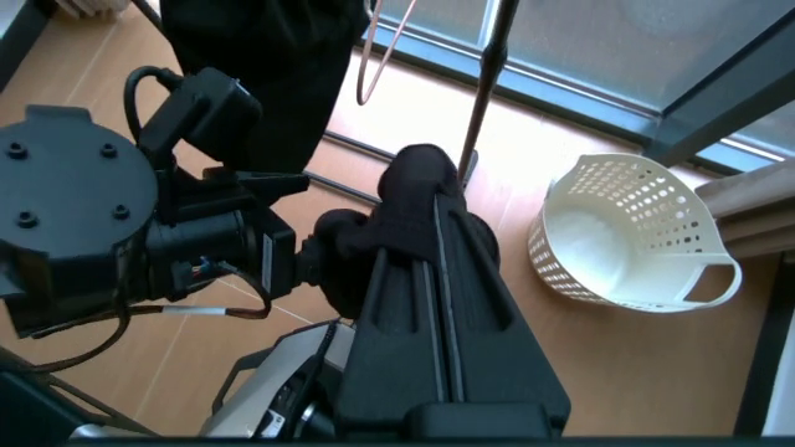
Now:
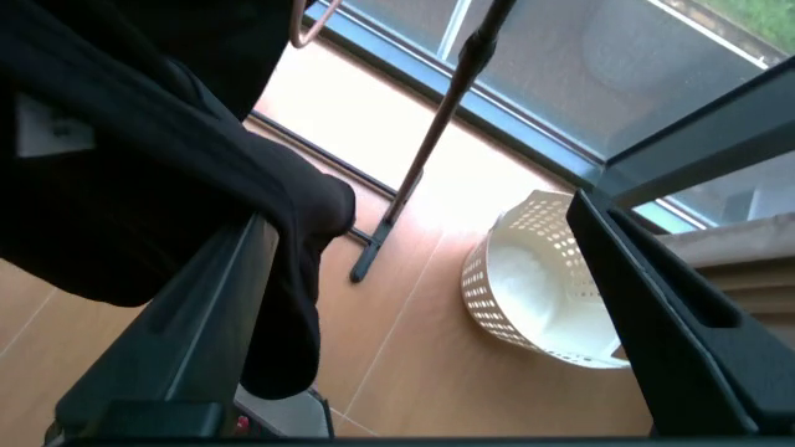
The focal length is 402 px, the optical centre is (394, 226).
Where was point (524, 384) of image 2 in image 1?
[605, 339]
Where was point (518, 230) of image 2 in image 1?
[577, 194]
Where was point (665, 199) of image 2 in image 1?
[731, 138]
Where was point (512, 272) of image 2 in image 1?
[578, 235]
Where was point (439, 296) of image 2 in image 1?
[509, 265]
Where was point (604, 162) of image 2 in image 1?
[660, 113]
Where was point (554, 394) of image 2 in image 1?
[637, 346]
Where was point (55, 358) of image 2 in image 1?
[203, 353]
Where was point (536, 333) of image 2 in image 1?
[609, 288]
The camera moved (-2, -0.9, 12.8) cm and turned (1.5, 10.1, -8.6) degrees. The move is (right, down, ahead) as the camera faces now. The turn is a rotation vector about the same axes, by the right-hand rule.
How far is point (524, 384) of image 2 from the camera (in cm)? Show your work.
Match in image 1: (605, 339)
Lens distortion: small
Without the rotation = (605, 339) rotated by (-1.5, -10.1, 8.6) degrees = (505, 366)
Parallax in x = 505 − 524 = -19 px
Pixels from centre = 505 − 394 = 111 px
Depth = (focal length × move right − pixels from centre × move ahead) / parallax = (402 × (-2) − 111 × 12.8) / (-19) = (-804 − 1420.8) / (-19) = -2224.8 / (-19) = 117.1 cm
